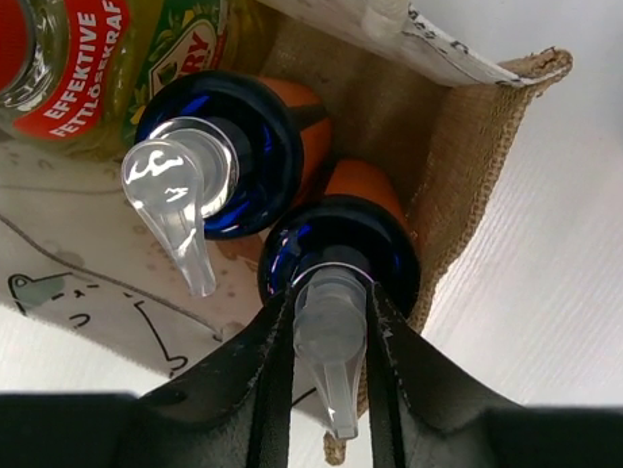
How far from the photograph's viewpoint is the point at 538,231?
0.30m

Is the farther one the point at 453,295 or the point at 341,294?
the point at 453,295

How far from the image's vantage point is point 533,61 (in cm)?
13.7

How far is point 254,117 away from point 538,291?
0.732 ft

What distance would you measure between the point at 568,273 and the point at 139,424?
310mm

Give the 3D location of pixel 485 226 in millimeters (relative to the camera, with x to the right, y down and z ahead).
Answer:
(102, -4, 302)

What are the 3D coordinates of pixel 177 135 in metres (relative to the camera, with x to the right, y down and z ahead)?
(-0.034, -0.025, 0.136)

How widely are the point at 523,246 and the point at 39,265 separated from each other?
0.809ft

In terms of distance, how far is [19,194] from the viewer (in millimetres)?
203

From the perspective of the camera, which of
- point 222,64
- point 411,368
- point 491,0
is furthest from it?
point 491,0

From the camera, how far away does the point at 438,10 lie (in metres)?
0.28

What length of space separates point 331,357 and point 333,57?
19.9 cm

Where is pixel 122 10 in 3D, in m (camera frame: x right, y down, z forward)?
(-0.051, -0.061, 0.144)

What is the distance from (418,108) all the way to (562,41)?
85mm

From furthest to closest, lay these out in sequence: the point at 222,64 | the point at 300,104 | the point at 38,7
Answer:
1. the point at 222,64
2. the point at 300,104
3. the point at 38,7

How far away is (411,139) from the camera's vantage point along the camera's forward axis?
0.961 ft

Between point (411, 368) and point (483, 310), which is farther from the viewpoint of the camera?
point (483, 310)

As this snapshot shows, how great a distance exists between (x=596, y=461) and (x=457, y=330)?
0.30 meters

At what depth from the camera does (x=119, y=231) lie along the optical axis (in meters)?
0.22

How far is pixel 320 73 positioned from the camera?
290 mm

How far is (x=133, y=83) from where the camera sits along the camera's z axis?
0.545 ft

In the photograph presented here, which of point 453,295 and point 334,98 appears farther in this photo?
point 453,295

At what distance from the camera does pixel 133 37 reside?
0.15 meters
